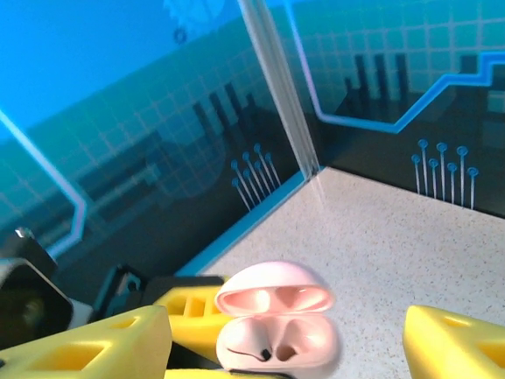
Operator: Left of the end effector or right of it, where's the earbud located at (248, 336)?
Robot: Pretty sure it's left.
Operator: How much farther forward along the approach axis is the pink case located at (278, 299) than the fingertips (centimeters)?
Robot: 3.6 cm or so.
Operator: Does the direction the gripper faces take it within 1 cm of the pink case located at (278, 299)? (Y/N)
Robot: N
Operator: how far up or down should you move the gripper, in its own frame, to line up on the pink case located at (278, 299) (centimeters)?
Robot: Go 2.5 cm down.
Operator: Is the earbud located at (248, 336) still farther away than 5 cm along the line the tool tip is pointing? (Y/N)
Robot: N
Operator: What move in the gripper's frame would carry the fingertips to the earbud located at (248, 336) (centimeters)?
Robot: Move 1.4 cm left, 3.3 cm down and 2.4 cm forward.
